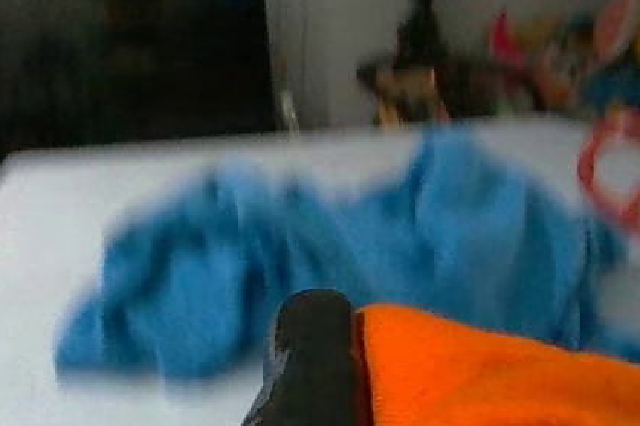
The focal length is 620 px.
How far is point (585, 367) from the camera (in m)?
0.07
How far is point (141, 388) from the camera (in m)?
0.33
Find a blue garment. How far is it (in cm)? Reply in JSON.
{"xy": [462, 242], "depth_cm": 30.6}
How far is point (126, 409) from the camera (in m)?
0.32
